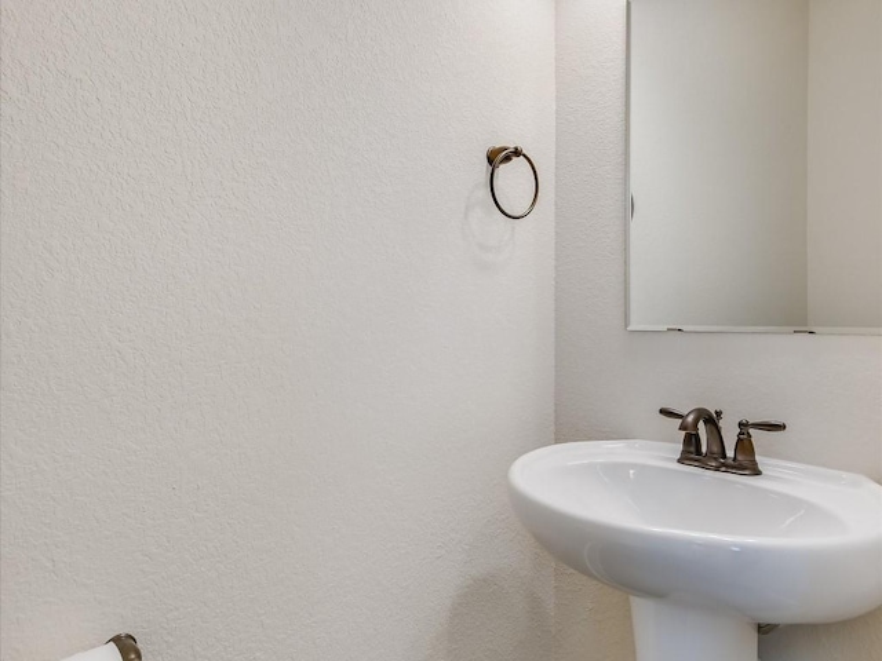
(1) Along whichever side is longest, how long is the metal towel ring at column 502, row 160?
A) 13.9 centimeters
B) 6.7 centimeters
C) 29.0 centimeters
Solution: A
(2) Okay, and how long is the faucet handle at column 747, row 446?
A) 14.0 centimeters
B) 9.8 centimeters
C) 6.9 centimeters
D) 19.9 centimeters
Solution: B
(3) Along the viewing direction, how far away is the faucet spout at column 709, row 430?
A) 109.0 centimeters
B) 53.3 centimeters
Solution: A
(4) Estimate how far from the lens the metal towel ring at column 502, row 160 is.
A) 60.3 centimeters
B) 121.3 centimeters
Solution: B
